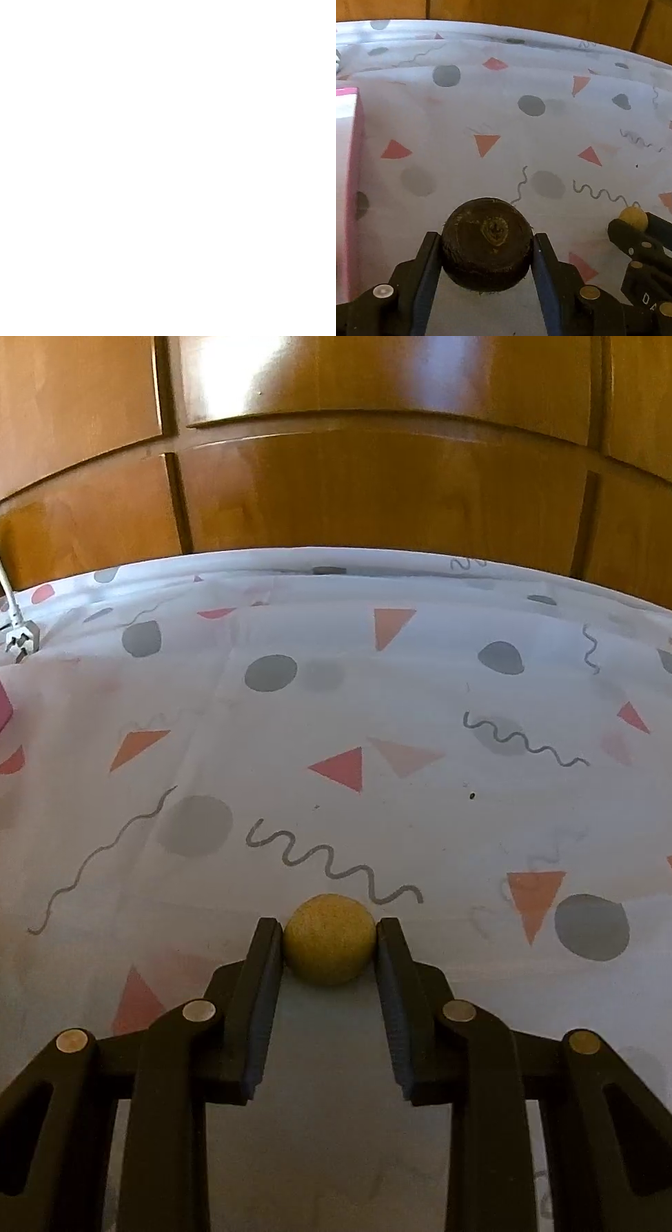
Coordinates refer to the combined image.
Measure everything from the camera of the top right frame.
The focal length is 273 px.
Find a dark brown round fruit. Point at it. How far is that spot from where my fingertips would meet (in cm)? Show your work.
Where the fingertips would meet: at (483, 238), depth ≈ 13.1 cm
Dark brown round fruit: at (486, 242), depth ≈ 10.7 cm
Ahead = object depth - fingertip depth = 10.7 - 13.1 = -2.4 cm
Right of the fingertips ≈ 0.1 cm
Down from the fingertips ≈ -0.5 cm
Total distance = √(ahead² + right² + down²) = √((-2.4)² + 0.1² + (-0.5)²) = 2.5 cm
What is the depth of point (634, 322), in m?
0.063
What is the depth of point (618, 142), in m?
0.273
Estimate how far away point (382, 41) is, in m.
0.357
